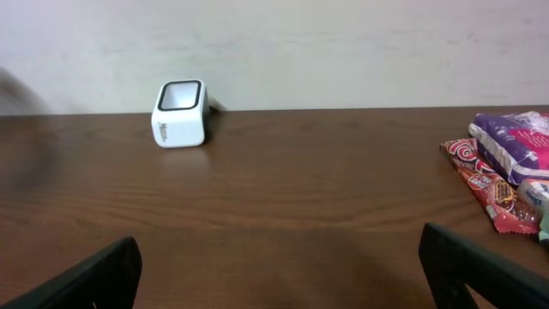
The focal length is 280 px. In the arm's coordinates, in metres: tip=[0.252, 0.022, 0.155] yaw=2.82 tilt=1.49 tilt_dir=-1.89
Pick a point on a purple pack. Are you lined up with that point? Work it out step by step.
Purple pack: at (511, 136)
Going straight down, the gripper lands: below the image
Error right in the image ≈ 0.301 m
Error up in the image ≈ 0.254 m
Image right, in the arm's axes = (cos(yaw), sin(yaw)) = (cos(2.82), sin(2.82)) = (-0.949, 0.316)
Image up, in the arm's axes = (-sin(yaw), cos(yaw)) = (-0.316, -0.949)
Move = error right × image right + error up × image up = 0.301 × (-0.949, 0.316) + 0.254 × (-0.316, -0.949) = (-0.366, -0.146) m
Goal = tip + move = (0.252, 0.022) + (-0.366, -0.146) = (-0.114, -0.124) m
Length of the move = √((-0.366)² + (-0.146)²) = 0.394 m
Lined up (within 0.02 m)? 0.394 ≥ 0.02, so no
